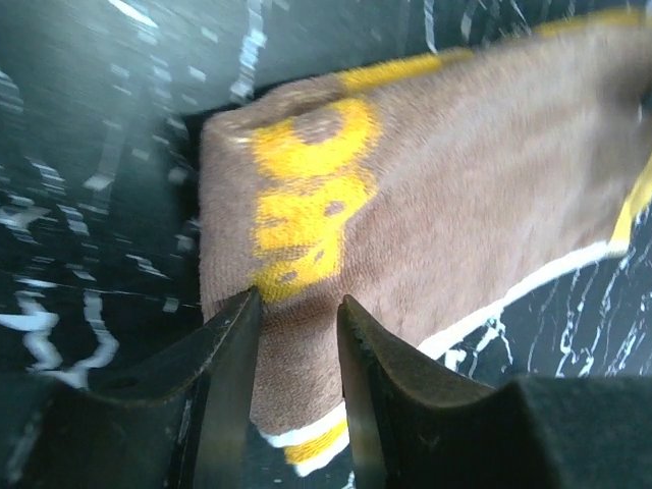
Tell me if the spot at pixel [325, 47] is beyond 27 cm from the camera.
No

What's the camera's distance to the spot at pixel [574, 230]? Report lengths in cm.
Somewhere near 24.3 cm.

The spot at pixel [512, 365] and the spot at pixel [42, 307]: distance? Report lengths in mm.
It comes to 279 mm.

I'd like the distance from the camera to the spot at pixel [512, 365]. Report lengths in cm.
29.8 cm or so.

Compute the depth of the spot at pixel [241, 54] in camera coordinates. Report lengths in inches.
Looks like 4.8 in.

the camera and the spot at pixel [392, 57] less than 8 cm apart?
No

